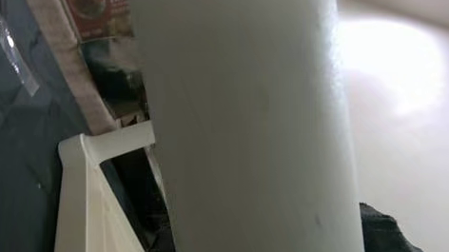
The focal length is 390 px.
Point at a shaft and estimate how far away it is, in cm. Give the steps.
Pixel: (257, 188)
Opposite edges: (164, 187), (353, 166)
Apparent size = √((353 - 164)² + (187 - 166)²) = 190 px
Physical size ≈ 2.9 cm
Depth = focal length × physical size / apparent size = 390 × 2.9 / 190 = 6.0 cm
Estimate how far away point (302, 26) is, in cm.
5.5
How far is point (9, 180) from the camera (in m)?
0.358
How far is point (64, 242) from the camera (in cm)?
43.0
